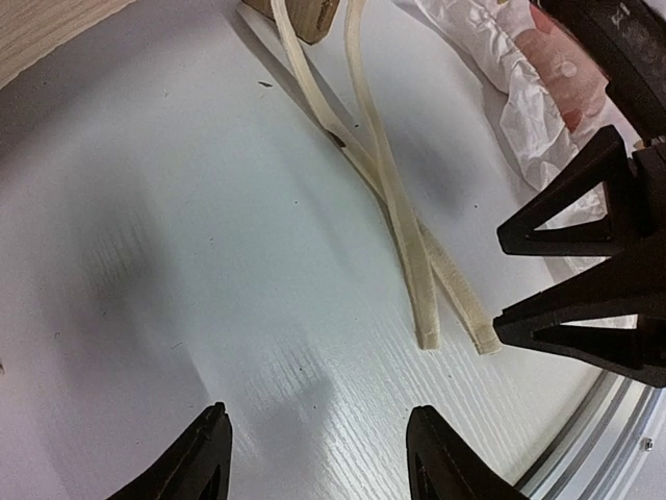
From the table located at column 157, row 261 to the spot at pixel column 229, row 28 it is 0.158 m.
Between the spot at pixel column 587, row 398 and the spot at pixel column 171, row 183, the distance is 0.278 m.
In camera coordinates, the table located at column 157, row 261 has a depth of 0.142 m.
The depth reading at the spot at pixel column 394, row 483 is 0.134 m.
